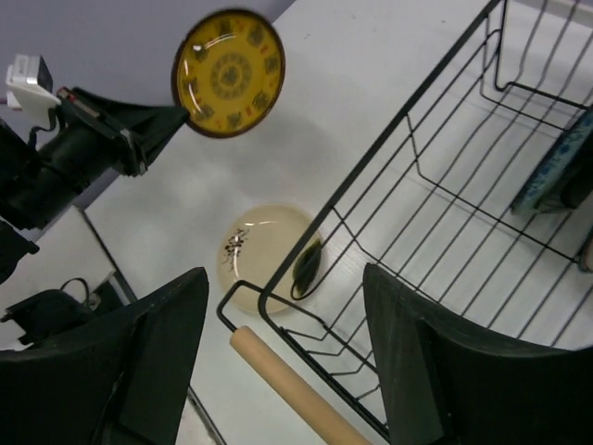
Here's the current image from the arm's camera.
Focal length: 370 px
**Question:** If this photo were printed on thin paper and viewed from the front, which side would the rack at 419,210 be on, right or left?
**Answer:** right

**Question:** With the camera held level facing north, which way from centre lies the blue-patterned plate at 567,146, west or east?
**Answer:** east

